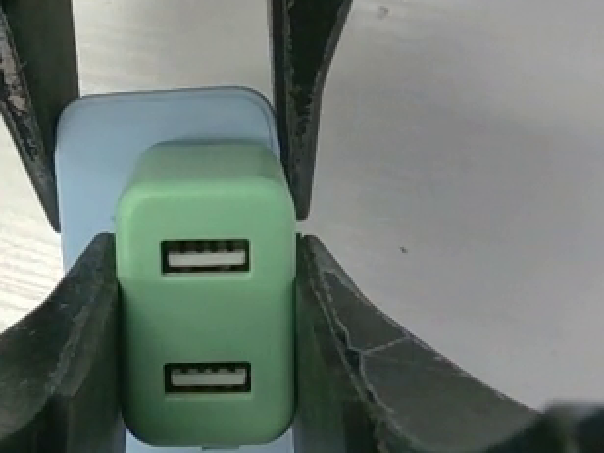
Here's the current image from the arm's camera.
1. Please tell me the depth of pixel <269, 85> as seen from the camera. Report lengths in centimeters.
25.1 cm
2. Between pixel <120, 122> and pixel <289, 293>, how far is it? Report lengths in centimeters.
5.6 cm
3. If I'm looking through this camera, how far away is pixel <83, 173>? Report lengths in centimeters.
15.7 cm
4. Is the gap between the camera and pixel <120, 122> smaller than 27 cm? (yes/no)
Yes
